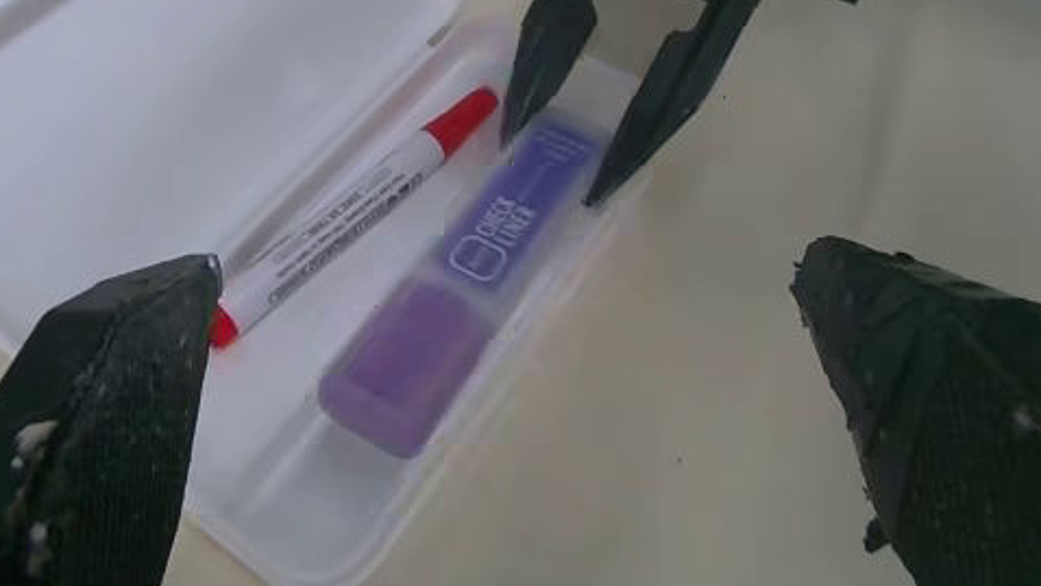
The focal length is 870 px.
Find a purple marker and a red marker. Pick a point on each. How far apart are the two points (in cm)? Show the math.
Purple marker: at (393, 386), depth ≈ 22.6 cm
Red marker: at (329, 232), depth ≈ 27.8 cm
Gap across the image ≈ 4.5 cm
Depth gap = 27.8 − 22.6 = 5.2 cm
Distance = √(gap across the image² + depth gap²) = √(4.5² + 5.2²) = 6.9 cm
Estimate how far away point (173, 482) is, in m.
0.085
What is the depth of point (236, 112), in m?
0.272
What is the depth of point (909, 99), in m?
0.319
